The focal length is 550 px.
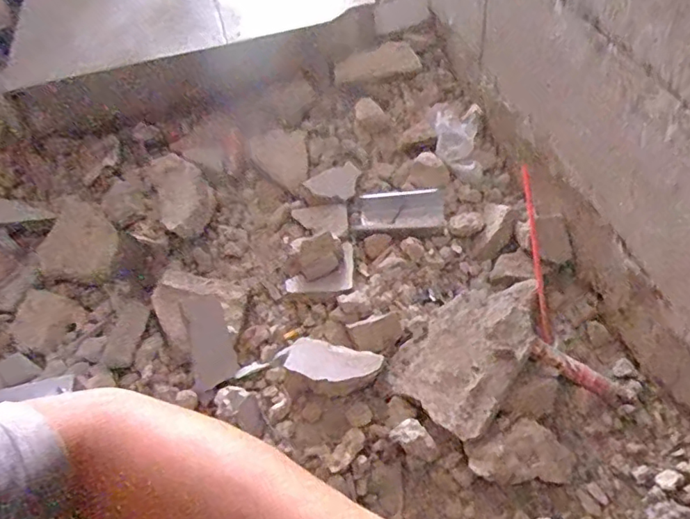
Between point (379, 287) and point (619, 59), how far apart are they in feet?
1.392

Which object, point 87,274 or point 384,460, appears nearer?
point 384,460

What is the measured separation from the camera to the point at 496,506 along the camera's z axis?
0.618 meters

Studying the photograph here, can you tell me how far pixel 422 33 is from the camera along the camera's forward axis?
962mm

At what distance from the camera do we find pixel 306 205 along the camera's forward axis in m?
0.936

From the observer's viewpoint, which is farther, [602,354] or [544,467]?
[602,354]

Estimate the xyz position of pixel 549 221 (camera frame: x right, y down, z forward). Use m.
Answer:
(0.289, -0.054, 0.762)

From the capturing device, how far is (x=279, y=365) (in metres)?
0.752

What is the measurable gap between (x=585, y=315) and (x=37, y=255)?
83.2 centimetres

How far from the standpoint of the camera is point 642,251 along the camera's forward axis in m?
0.618

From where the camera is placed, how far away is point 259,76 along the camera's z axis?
1.056 metres

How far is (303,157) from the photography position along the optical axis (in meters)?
1.026

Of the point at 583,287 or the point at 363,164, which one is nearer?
the point at 583,287

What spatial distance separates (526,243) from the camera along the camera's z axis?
2.579ft

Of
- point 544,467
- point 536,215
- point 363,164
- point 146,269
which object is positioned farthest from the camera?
point 363,164

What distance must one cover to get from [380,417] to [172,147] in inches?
25.45

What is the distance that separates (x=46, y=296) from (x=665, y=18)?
2.875 ft

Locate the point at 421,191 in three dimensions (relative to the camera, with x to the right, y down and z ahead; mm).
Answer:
(128, -113, 905)

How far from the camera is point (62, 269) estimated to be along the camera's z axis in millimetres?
873

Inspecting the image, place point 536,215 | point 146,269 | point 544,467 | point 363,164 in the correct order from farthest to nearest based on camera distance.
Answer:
point 363,164, point 146,269, point 536,215, point 544,467

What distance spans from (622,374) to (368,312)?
0.343 m

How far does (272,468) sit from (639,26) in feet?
1.735

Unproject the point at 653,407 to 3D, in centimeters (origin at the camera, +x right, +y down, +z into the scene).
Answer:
(37.2, 17.8, 64.5)
